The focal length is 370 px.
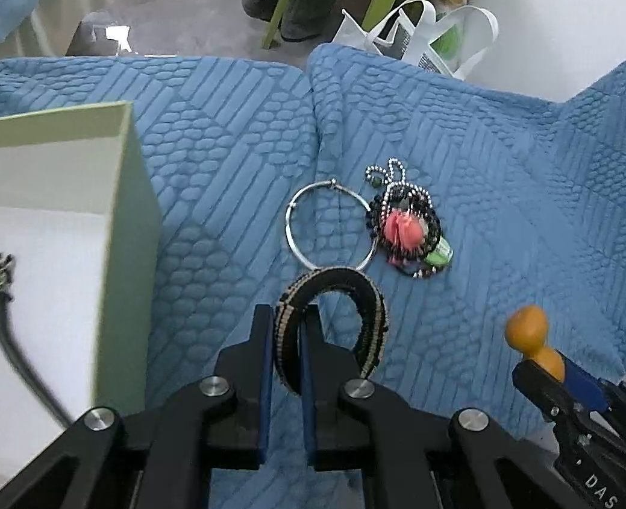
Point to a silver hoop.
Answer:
(327, 224)

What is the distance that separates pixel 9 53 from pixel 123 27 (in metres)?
0.52

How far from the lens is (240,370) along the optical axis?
0.09 metres

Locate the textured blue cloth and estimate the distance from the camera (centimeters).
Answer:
(560, 196), 34.9 centimeters

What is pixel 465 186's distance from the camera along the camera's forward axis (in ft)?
0.97

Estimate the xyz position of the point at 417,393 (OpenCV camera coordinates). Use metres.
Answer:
(0.069, 0.091, 0.223)

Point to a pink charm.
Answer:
(406,229)

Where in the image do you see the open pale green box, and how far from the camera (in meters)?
[131,185], 0.124 meters

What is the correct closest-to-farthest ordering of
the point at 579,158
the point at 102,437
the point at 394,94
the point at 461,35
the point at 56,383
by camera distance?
the point at 102,437 < the point at 56,383 < the point at 394,94 < the point at 579,158 < the point at 461,35

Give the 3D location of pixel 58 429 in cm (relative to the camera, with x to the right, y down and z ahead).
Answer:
(-14.0, 10.4, 15.6)

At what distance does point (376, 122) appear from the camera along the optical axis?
11.18 inches

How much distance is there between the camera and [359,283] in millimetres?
129

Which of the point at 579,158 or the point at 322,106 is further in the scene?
the point at 579,158

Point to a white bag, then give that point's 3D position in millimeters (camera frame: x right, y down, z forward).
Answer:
[414, 34], at (138, -279, 406)

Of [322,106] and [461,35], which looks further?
[461,35]

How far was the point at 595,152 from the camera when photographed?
33.6 centimetres

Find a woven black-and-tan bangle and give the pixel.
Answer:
(343, 316)

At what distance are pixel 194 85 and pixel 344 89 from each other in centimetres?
12.3

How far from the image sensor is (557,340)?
11.13 inches

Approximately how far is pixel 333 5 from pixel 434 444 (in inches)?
38.18

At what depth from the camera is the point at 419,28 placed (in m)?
0.40

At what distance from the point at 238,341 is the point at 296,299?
10.1cm

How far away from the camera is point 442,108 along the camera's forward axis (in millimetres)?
318
